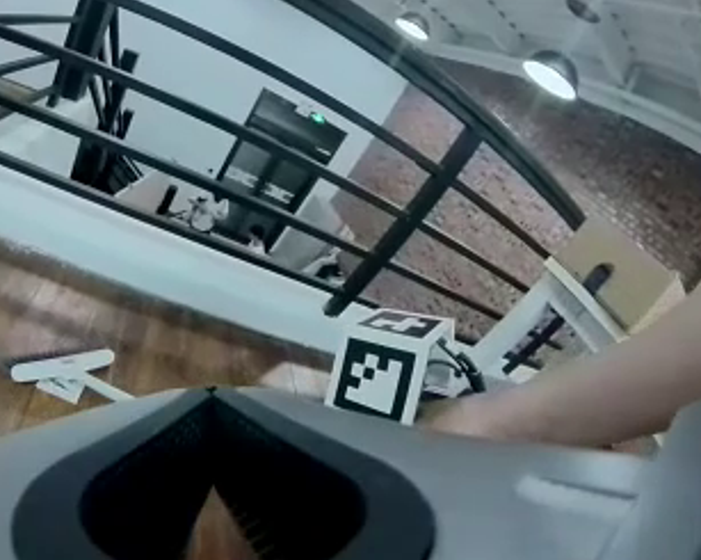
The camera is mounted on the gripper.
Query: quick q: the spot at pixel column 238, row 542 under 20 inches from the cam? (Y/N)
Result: N.
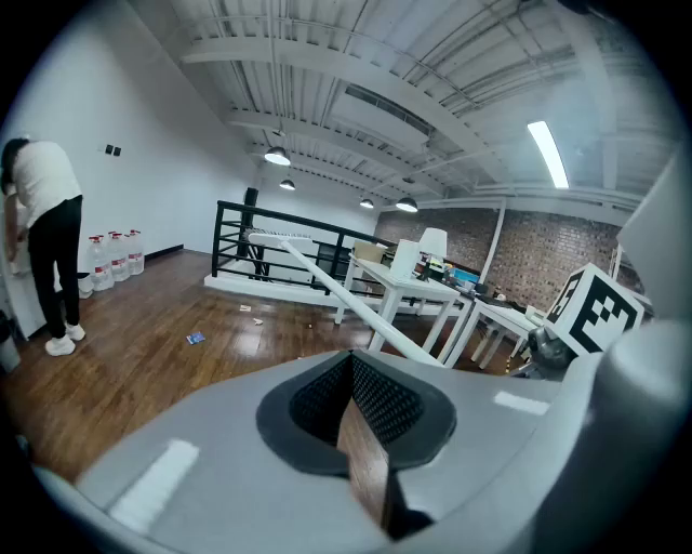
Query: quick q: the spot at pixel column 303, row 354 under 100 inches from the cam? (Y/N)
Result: Y.
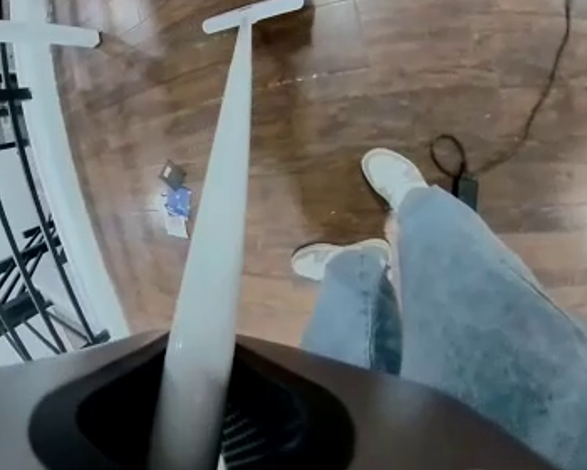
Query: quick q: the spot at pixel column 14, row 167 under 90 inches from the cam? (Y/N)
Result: N.
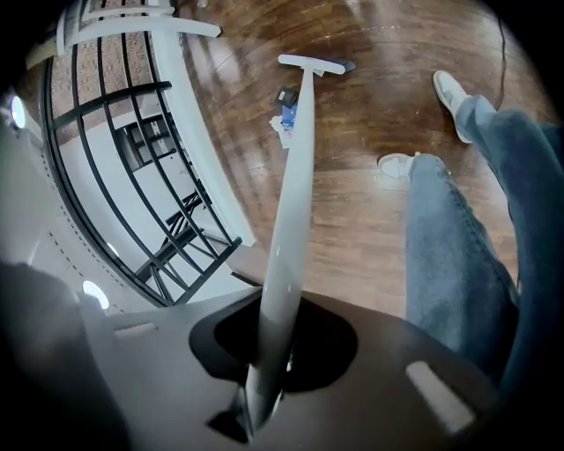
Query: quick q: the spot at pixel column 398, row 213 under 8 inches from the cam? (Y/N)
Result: N.
